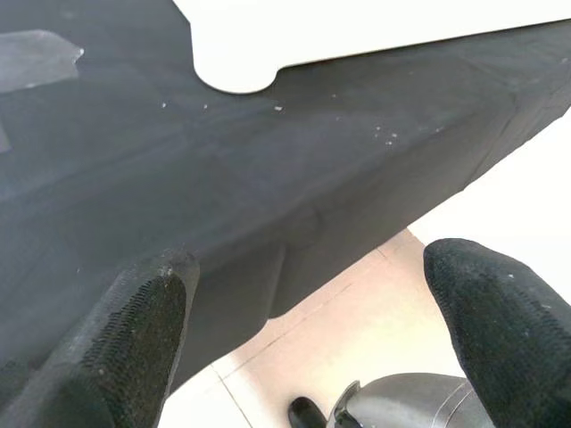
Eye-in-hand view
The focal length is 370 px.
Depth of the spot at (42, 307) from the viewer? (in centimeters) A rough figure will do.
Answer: 14cm
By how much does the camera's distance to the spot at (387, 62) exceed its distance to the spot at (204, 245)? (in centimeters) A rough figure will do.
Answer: 12cm
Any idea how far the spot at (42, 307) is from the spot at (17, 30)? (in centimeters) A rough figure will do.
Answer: 18cm
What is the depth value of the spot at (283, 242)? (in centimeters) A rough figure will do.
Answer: 19cm
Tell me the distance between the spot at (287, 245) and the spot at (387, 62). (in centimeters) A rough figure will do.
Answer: 18cm
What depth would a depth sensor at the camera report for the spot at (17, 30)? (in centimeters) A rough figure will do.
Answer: 21cm
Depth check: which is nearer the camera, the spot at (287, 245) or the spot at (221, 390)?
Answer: The spot at (287, 245)
